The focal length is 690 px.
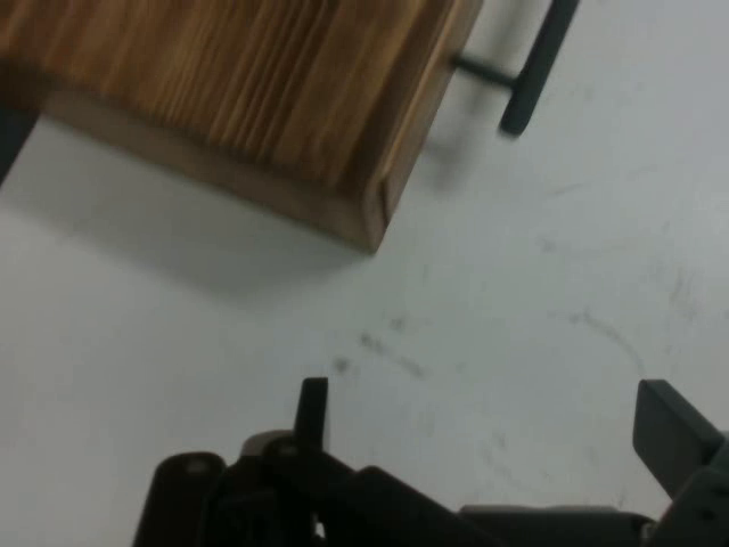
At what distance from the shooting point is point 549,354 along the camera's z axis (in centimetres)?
40.8

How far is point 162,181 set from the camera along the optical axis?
435 millimetres

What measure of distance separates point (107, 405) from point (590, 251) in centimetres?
30.5

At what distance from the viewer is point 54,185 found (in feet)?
1.438

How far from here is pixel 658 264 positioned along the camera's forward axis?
16.25 inches

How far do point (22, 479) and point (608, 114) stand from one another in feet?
1.374

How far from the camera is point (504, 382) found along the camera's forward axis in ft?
1.334

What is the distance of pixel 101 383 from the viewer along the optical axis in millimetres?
420

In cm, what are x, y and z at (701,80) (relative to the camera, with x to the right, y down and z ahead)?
(20.8, -11.9, 43.1)

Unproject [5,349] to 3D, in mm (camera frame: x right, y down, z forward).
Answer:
(-220, 47, 426)

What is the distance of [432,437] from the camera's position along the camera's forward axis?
405 mm

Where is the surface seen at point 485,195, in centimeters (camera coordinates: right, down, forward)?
(7.4, -4.8, 42.4)

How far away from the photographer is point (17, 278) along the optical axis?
17.00 inches

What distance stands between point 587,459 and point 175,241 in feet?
0.911

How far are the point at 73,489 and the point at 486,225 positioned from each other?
293 mm

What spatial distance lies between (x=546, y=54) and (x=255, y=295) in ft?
0.708

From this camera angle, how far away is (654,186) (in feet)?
1.381

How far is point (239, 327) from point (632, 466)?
0.242m
